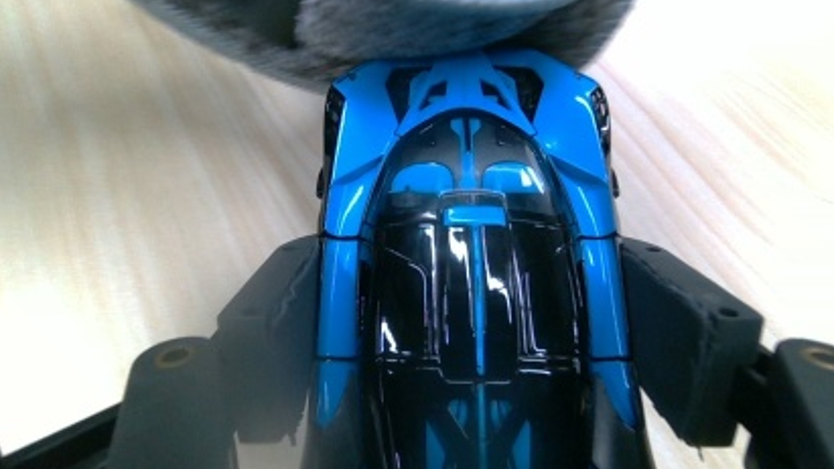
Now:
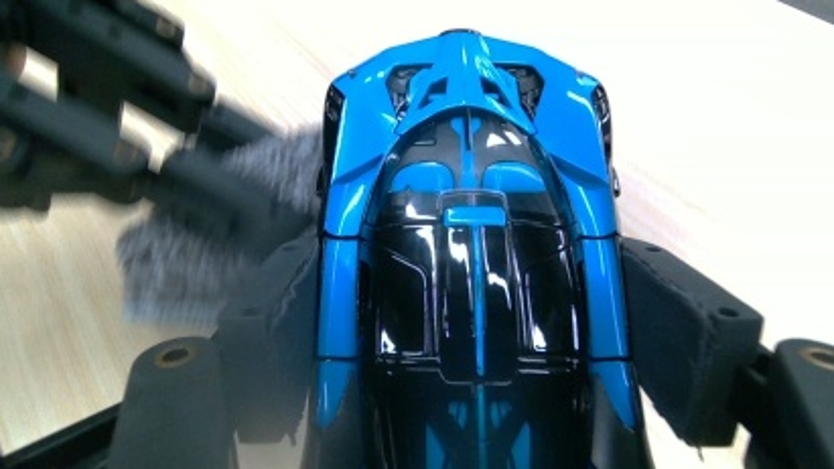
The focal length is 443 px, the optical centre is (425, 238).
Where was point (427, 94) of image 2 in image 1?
moved
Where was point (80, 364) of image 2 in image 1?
[90, 253]
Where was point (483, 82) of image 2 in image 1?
moved
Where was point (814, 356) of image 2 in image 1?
on the gripper
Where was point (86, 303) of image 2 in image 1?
[104, 187]
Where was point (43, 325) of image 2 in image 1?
[55, 203]
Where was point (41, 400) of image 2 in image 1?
[45, 285]
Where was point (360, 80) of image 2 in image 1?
moved
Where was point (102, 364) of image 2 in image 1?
[114, 257]
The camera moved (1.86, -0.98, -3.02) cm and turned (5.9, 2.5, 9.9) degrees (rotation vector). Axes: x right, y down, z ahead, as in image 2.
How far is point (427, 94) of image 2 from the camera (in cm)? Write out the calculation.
In image 1: it moved, so can't triangulate
Depth by eye ≈ 9.4 cm
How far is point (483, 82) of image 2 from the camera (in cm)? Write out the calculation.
In image 1: it moved, so can't triangulate
Depth by eye ≈ 9.5 cm
